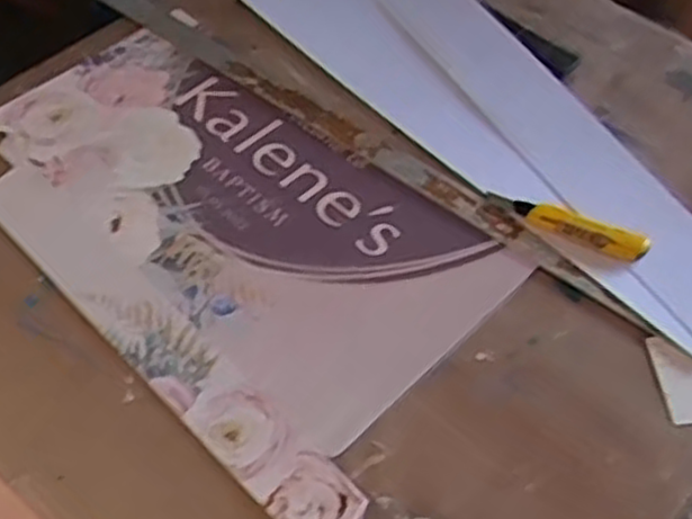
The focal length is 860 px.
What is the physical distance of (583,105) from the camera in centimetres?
102.6

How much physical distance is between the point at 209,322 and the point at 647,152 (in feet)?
1.869

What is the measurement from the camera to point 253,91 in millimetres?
1062

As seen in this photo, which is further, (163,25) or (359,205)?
(163,25)

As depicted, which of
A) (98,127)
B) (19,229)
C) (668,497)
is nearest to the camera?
(668,497)

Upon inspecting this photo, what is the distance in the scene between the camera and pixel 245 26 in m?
1.143

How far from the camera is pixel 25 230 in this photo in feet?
3.080

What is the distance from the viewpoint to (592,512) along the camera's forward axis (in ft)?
2.431

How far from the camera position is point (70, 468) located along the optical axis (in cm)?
78.4

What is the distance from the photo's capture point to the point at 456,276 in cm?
89.8

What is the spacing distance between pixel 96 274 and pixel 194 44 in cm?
35.5

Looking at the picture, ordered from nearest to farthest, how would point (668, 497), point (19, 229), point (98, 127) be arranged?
point (668, 497) → point (19, 229) → point (98, 127)

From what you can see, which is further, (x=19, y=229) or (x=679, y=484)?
(x=19, y=229)

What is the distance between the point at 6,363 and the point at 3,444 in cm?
8.6

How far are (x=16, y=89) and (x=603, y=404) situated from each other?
809 mm

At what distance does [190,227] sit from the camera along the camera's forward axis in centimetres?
93.9

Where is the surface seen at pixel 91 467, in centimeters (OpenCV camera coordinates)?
(-23.1, 18.9, 78.5)

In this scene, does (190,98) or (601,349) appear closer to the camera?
(601,349)

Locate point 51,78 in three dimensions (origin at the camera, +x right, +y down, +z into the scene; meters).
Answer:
(-0.370, -0.227, 1.109)

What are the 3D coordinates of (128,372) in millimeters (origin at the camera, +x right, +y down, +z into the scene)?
(-211, 110, 841)

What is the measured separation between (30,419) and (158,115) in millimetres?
406

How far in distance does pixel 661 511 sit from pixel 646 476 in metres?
0.035

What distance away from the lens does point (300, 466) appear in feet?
2.528
